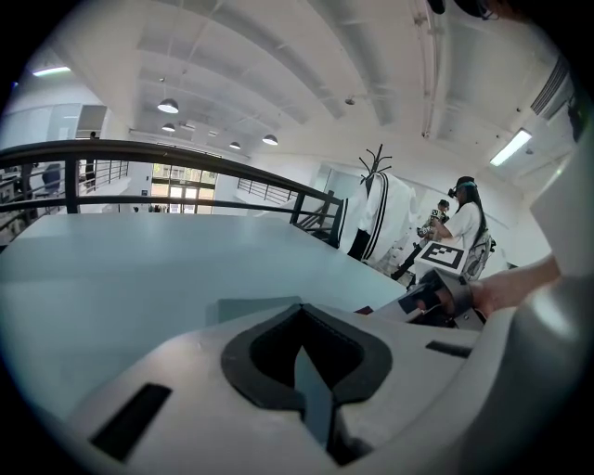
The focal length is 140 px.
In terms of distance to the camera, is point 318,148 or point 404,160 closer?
point 404,160

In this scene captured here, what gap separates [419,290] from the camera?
0.127 meters

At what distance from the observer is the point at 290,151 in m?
4.911

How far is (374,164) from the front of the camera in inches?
52.91

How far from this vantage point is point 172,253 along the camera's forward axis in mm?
261

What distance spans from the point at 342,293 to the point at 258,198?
6303 mm

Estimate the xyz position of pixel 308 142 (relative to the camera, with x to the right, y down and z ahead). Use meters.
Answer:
(0.344, -3.302, 4.404)

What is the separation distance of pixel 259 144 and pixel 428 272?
728.5 cm

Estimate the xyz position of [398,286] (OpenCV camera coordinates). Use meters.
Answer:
(0.392, 0.198, 0.468)

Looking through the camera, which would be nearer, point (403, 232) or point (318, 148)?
point (403, 232)

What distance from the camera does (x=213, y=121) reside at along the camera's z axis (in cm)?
406.0

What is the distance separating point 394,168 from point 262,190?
5012 millimetres

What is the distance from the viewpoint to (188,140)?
13.529 feet

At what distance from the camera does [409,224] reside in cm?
61.5

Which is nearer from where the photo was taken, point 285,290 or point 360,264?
point 285,290

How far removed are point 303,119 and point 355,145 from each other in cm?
206.2

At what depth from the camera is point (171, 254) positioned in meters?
0.257

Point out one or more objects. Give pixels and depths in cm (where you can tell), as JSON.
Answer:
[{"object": "person", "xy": [464, 218]}, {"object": "notebook", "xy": [251, 309], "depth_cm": 20.6}]
